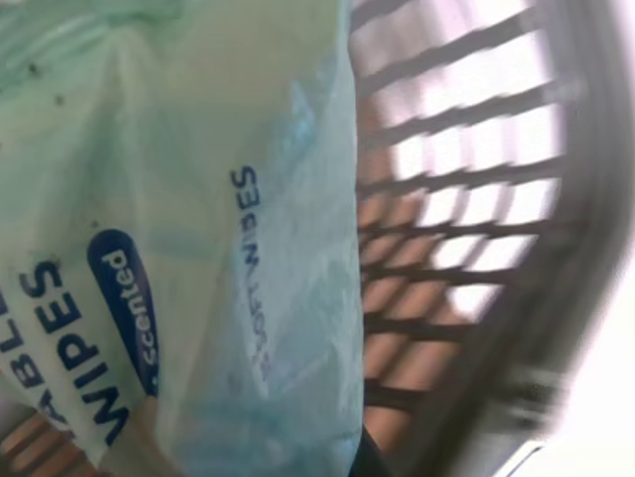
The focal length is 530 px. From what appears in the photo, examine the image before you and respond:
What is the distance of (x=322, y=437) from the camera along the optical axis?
0.237ft

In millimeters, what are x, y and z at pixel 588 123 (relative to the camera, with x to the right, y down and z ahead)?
(122, -52, 250)

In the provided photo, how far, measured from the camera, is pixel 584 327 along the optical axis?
0.211m

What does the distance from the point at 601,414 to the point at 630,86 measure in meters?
0.487

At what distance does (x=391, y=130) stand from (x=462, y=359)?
0.155 meters

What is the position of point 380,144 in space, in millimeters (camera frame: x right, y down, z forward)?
(37, -56, 323)

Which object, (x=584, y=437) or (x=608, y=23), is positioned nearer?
(x=608, y=23)

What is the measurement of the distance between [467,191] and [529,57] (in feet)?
0.227

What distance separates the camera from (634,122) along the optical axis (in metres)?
0.246

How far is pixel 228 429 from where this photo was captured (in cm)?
7.1

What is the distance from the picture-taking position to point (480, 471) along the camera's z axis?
0.179 metres

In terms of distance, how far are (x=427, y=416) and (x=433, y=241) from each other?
0.109 metres

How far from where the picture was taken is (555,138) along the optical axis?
25.9cm

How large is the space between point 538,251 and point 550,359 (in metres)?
0.059

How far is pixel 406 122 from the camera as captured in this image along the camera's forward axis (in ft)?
1.003

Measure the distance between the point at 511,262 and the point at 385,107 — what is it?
11.8 cm

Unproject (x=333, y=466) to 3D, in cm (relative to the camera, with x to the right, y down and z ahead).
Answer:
(0.2, 3.1, 7.0)

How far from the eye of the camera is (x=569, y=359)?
201 millimetres

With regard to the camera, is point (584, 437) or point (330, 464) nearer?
point (330, 464)

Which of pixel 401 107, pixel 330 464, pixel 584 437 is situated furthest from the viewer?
pixel 584 437

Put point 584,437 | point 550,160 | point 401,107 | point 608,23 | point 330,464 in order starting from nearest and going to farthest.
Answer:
1. point 330,464
2. point 608,23
3. point 550,160
4. point 401,107
5. point 584,437

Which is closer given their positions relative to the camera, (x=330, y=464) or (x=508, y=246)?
(x=330, y=464)

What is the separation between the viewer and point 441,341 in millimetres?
218
